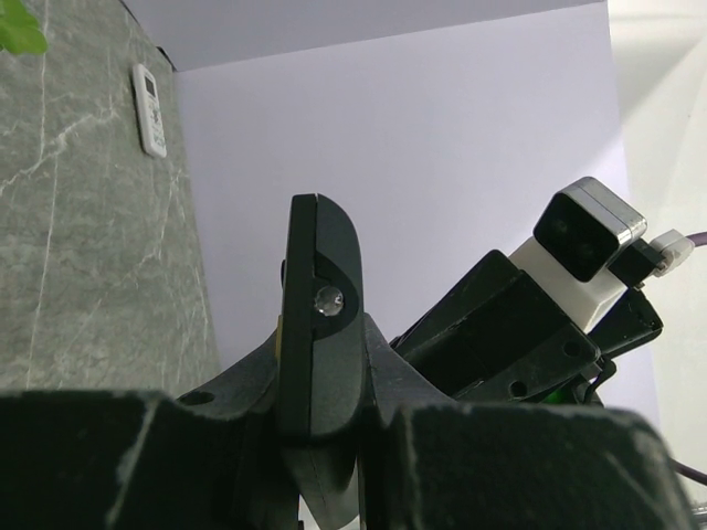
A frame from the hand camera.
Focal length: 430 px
pixel [361, 128] depth (from camera)	0.86 metres
pixel [271, 152] observed depth	0.86 metres
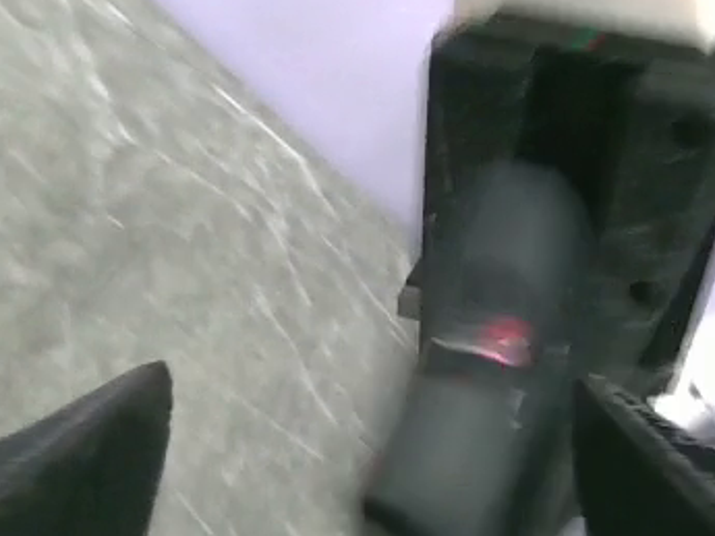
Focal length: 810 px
pixel [92, 150] depth (from camera)	0.57 metres
pixel [280, 429] observed depth	0.52 metres
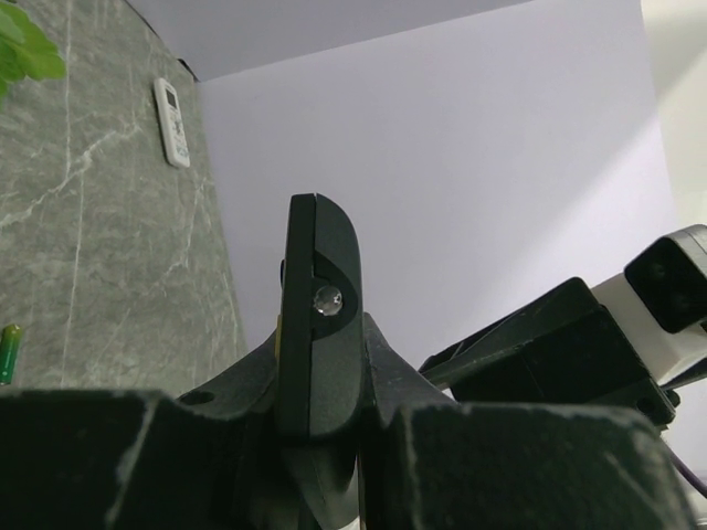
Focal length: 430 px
pixel [633, 426] depth (from camera)	0.03 metres
pixel [422, 378] observed depth	0.09 metres
